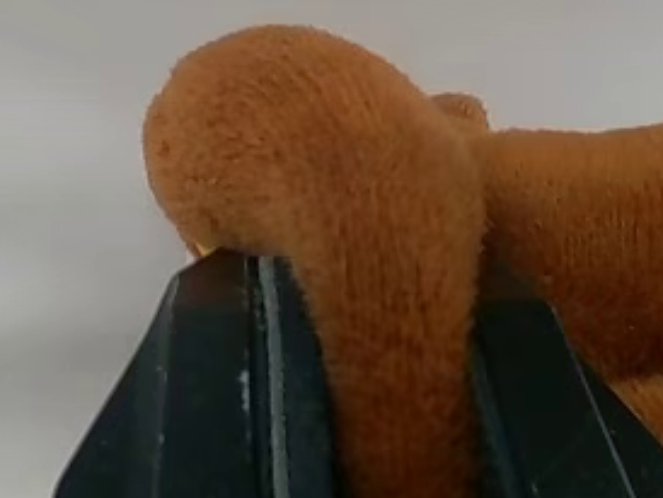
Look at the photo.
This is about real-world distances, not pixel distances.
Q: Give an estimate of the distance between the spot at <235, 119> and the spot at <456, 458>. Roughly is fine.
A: 0.03 m.
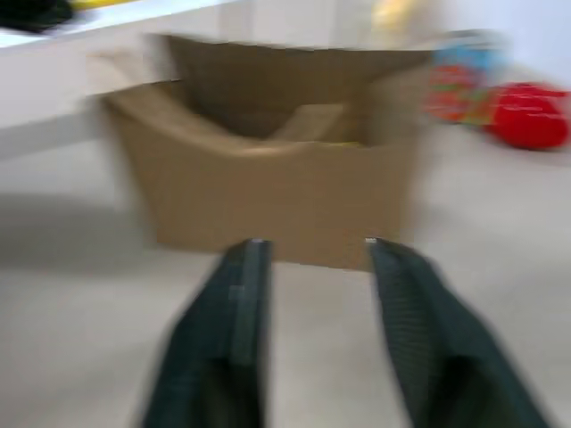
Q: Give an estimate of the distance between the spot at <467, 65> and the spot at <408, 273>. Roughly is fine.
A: 0.38 m.
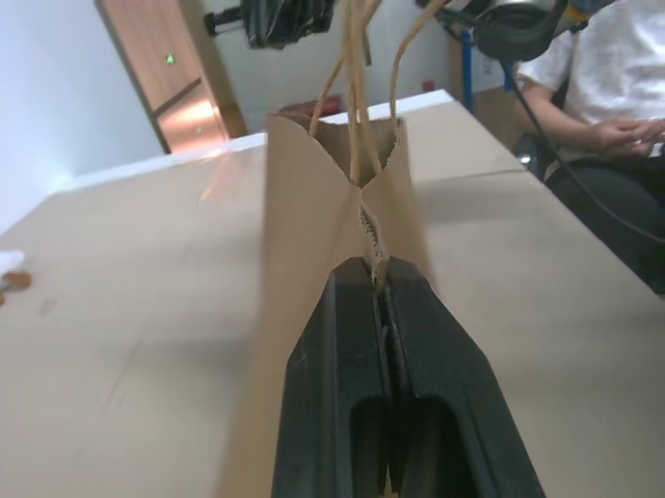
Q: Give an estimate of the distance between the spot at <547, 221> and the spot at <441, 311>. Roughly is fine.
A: 0.31 m.
